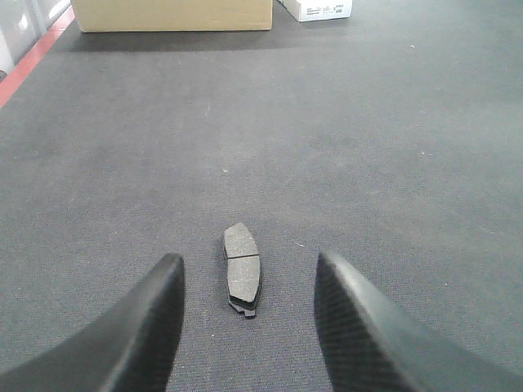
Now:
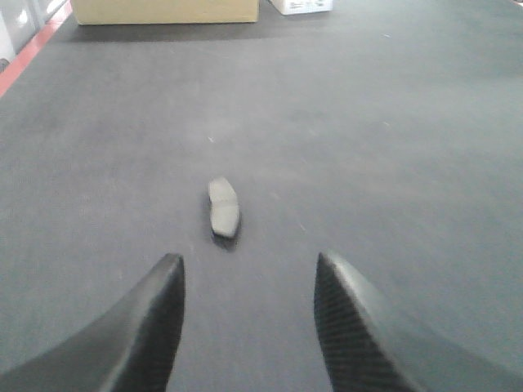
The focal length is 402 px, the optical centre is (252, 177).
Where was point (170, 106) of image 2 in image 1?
[179, 129]
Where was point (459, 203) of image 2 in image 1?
[515, 257]
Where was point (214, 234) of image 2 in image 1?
[231, 297]
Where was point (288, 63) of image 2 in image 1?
[308, 77]
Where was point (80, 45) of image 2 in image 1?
[82, 55]
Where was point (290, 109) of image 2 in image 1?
[312, 133]
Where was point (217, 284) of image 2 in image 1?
[236, 366]
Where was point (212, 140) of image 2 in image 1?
[226, 172]
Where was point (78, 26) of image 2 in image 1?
[81, 34]
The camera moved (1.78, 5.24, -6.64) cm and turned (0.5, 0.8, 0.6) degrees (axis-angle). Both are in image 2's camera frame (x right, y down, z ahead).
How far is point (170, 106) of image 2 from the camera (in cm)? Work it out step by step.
Same point in image 1: (179, 129)
Lens distortion: small
With the camera's turn undone = (179, 129) rotated by (-0.5, -0.8, -0.6) degrees = (173, 133)
Parallax in y = 133 − 106 = 27 px
Pixels from centre = 133 − 177 = -44 px
Depth = (focal length × move down − pixels from centre × move ahead) ÷ parallax = (402 × 5.24 − (-44) × (-6.64)) ÷ 27 = (2106.48 − 292.16) ÷ 27 = 1814.32 ÷ 27 = 67.2 cm
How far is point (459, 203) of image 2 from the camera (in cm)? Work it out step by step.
Same point in image 1: (515, 257)
Lens distortion: small
With the camera's turn undone = (515, 257) rotated by (-0.5, -0.8, -0.6) degrees = (508, 257)
Parallax in y = 257 − 203 = 54 px
Pixels from centre = 257 − 177 = 80 px
Depth = (focal length × move down − pixels from centre × move ahead) ÷ parallax = (402 × 5.24 − 80 × (-6.64)) ÷ 54 = (2106.48 − (-531.2)) ÷ 54 = 2637.68 ÷ 54 = 48.8 cm
